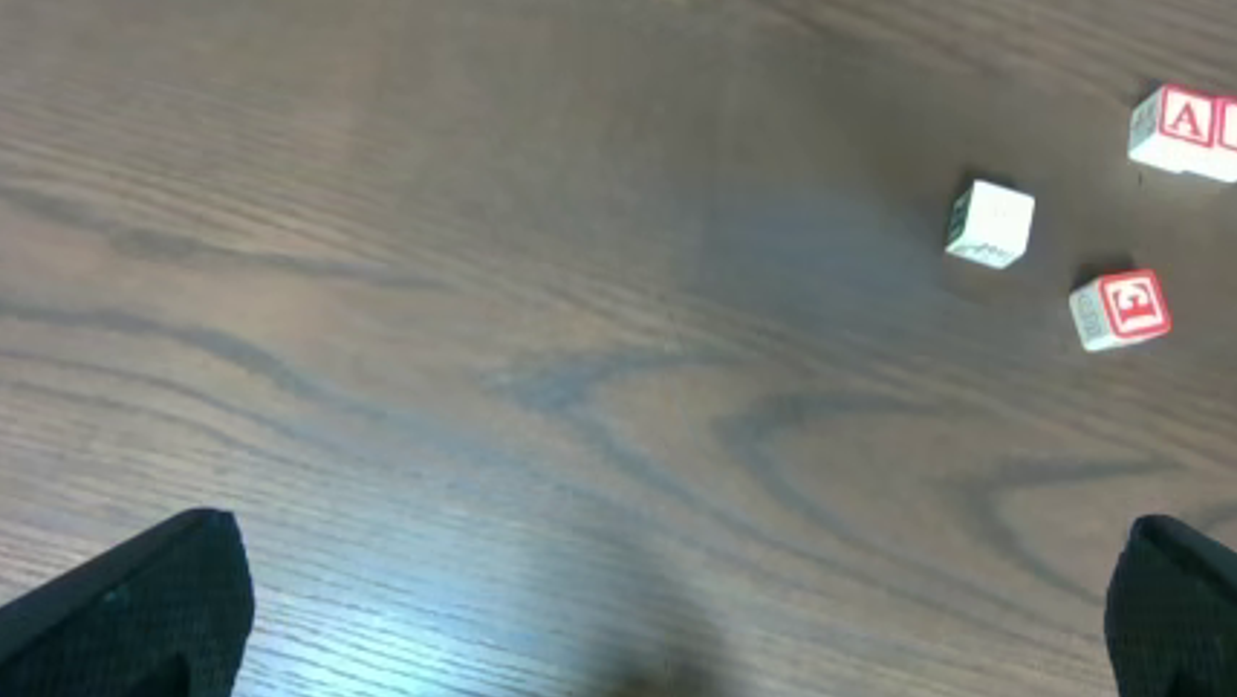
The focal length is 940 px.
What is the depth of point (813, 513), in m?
0.428
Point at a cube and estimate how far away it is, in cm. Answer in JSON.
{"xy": [1117, 305], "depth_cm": 43.7}
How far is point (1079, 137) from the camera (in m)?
0.497
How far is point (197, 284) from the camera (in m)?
0.441
